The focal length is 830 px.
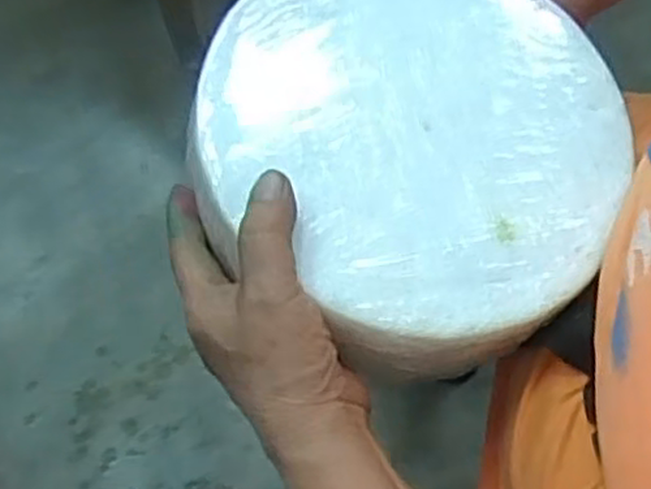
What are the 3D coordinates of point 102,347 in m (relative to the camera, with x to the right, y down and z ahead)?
(-0.269, 0.126, 1.014)

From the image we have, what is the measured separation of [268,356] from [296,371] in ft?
0.039

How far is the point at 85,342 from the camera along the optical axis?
101.7cm

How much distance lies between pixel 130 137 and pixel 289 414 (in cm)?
92.6

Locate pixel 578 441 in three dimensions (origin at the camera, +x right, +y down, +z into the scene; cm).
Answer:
(10.6, 8.3, 34.1)

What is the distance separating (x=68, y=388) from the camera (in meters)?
0.994

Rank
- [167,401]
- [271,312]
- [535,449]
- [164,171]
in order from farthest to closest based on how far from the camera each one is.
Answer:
[164,171], [167,401], [535,449], [271,312]

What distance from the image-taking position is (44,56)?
48.03 inches

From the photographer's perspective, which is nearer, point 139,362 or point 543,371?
point 543,371

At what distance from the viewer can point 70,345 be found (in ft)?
3.339

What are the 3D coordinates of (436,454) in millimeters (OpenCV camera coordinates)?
(120, 226, 881)

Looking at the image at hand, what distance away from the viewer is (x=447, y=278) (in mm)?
341

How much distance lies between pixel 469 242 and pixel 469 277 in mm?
16

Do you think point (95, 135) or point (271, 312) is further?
point (95, 135)

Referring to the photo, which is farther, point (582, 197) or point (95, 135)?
point (95, 135)

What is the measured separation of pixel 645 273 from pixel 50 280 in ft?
3.040

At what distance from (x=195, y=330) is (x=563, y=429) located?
0.161 meters

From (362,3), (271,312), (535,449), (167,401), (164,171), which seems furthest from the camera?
(164,171)

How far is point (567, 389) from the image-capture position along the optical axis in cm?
35.4

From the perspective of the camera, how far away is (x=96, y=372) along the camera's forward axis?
3.282 feet

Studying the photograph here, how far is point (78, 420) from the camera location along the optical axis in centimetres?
97.1

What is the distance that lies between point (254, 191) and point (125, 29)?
101.3 cm

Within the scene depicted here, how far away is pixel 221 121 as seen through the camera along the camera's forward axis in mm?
352
